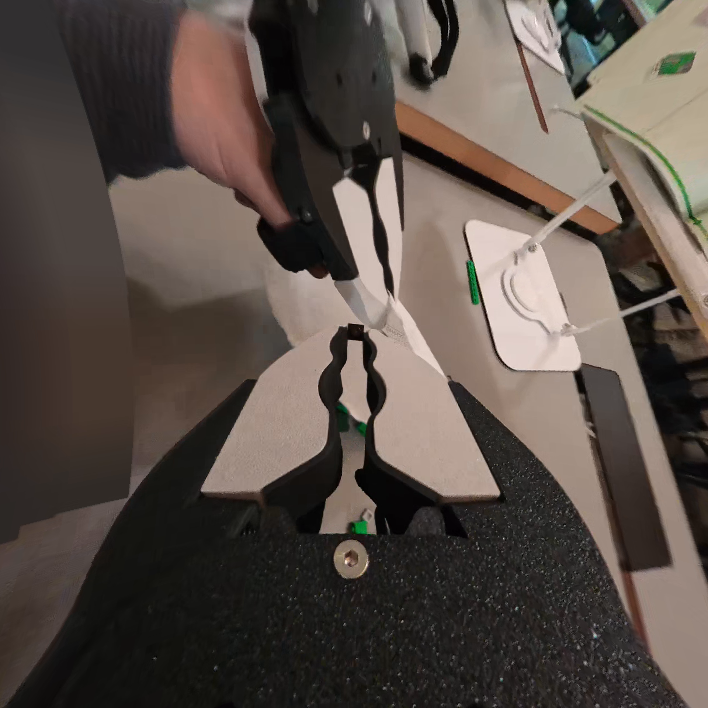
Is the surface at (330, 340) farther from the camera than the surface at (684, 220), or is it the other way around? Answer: The surface at (684, 220), by depth.
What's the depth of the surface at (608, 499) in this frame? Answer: Roughly 37.0 centimeters.
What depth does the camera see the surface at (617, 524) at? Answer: About 35.9 centimeters from the camera.
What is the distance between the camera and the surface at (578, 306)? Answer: The surface at (578, 306) sits about 47.9 centimeters away.
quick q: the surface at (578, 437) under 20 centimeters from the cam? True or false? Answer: false
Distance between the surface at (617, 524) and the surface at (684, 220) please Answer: It comes to 33.9 centimeters.
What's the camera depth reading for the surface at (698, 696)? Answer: It's 32.2 centimeters away.
